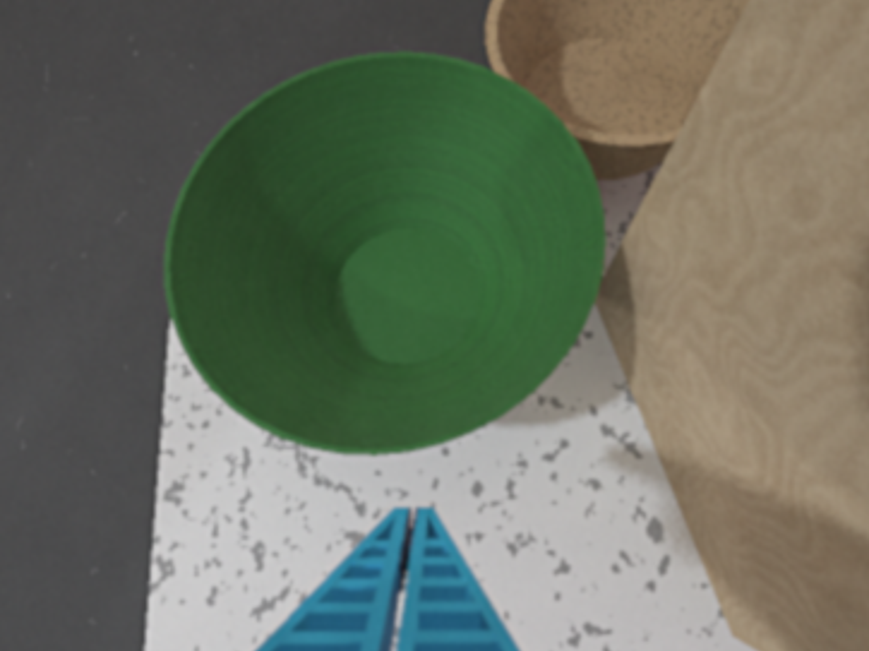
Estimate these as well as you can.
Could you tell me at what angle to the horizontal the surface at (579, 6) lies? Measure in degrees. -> 71
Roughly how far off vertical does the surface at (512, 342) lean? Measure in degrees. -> 36
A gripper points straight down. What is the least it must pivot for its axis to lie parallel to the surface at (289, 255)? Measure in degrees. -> 38
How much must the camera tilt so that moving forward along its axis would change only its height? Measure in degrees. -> 19
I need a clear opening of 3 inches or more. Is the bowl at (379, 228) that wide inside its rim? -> yes
